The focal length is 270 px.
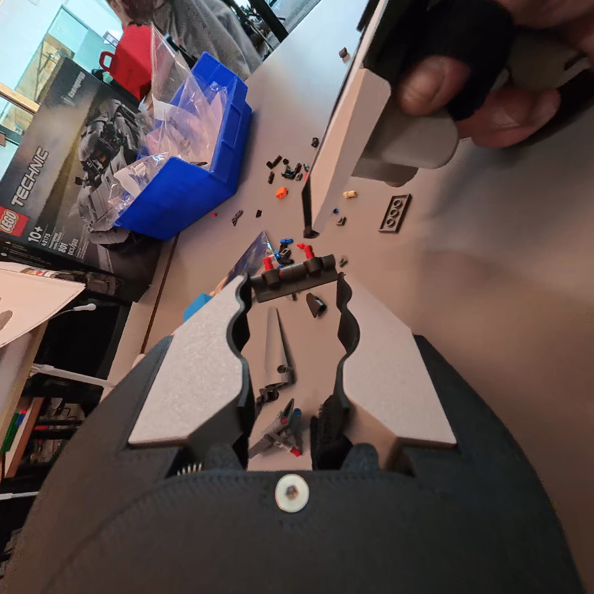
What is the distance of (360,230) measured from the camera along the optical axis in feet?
0.78

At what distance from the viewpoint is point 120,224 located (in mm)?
534

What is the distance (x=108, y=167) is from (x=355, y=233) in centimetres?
57.7

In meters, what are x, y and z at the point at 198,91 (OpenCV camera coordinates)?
(-0.153, -0.319, 0.432)

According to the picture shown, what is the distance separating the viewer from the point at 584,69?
0.14 metres

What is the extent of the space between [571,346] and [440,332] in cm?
5.7

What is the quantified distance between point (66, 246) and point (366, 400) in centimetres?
61.8

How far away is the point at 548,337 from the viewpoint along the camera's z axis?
0.13 m

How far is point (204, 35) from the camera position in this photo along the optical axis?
161.5cm

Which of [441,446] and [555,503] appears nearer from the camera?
[441,446]

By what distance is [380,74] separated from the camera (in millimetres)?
107

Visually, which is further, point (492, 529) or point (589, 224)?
point (589, 224)

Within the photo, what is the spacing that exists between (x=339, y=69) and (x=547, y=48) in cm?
27.7

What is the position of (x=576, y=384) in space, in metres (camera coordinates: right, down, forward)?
(0.126, 0.040, 0.122)

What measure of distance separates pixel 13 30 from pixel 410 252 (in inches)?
311.52

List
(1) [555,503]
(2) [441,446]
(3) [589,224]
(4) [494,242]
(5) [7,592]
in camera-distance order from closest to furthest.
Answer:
(5) [7,592] < (2) [441,446] < (1) [555,503] < (3) [589,224] < (4) [494,242]

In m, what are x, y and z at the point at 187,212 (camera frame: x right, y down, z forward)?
(-0.197, -0.149, 0.492)

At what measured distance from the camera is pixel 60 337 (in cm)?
111.7

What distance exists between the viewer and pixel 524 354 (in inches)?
5.43

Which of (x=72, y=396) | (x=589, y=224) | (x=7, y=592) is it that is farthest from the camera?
(x=72, y=396)

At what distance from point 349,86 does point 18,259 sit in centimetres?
61.5

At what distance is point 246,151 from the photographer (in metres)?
0.46

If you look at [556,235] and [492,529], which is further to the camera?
[556,235]
